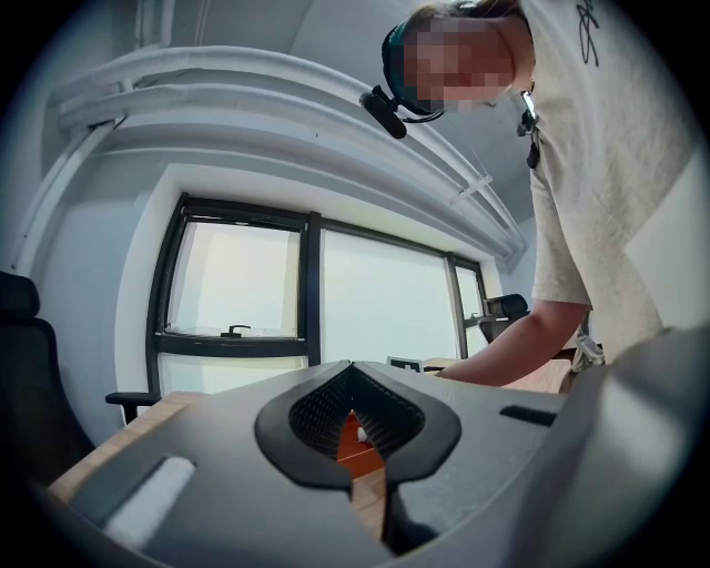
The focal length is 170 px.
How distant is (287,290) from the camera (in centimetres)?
104.3

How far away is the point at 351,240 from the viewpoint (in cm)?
137.5

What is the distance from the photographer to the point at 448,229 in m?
1.58

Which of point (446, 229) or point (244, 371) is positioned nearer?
point (244, 371)

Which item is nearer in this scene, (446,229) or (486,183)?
(486,183)

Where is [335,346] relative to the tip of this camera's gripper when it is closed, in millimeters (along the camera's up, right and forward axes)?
(-385, -133, 971)

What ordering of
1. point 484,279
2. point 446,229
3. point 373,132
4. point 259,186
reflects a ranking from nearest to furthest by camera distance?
point 373,132 → point 259,186 → point 446,229 → point 484,279

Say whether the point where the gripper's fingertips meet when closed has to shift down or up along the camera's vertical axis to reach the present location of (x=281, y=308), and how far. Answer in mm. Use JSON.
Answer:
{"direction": "down", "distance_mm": 118}

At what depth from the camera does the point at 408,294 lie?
153.3 cm

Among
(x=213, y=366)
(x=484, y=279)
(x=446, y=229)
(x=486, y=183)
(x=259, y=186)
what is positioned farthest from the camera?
(x=484, y=279)

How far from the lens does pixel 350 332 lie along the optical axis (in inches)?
45.64

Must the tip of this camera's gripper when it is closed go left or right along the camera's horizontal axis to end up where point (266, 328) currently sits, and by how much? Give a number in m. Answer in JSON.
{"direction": "left", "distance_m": 0.537}

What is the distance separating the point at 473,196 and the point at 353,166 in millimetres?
1188

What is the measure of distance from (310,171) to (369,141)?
40.9 centimetres

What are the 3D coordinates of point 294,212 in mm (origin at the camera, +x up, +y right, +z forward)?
(501, -429, 1117)

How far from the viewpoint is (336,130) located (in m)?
0.72

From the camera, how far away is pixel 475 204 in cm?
137.2

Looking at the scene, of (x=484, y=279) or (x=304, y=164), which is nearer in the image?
(x=304, y=164)

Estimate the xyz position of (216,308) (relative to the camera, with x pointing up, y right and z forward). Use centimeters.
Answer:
(-15.9, -80.3, 81.2)

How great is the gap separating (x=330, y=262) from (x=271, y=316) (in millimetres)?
561

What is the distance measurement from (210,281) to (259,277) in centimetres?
30.5

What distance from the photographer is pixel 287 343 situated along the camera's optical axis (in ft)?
2.95

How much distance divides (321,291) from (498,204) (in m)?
1.93

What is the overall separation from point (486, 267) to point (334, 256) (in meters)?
2.50

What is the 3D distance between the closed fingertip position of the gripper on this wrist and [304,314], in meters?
0.92

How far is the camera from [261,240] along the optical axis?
1.03m

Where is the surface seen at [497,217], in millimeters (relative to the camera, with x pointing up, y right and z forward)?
(801, 1793, 1637)
